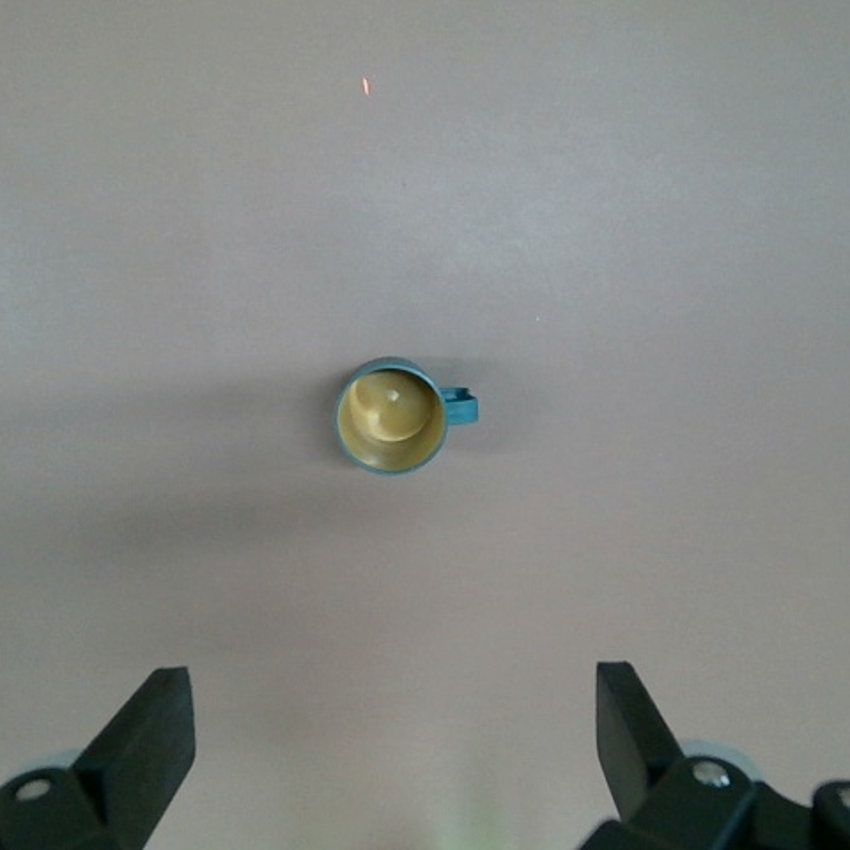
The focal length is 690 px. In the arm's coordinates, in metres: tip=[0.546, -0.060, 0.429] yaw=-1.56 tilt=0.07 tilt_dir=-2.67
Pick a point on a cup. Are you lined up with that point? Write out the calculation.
Cup: pixel (395, 420)
Where the gripper would land: (405, 407)
Offset right in the image ≈ -0.009 m
Offset up in the image ≈ -0.011 m
Image right, in the arm's axes = (cos(yaw), sin(yaw)) = (cos(-1.56), sin(-1.56)) = (0.011, -1.000)
Image up, in the arm's axes = (-sin(yaw), cos(yaw)) = (1.000, 0.011)
Move = offset right · image right + offset up · image up = -0.009 · (0.011, -1.000) + (-0.011) · (1.000, 0.011) = (-0.011, 0.009) m
Goal = tip + move = (0.546, -0.060) + (-0.011, 0.009) = (0.535, -0.051) m
Distance to move = √((-0.011)² + 0.009²) = 0.014 m
Lined up (within 0.02 m)? 0.014 < 0.02, so yes
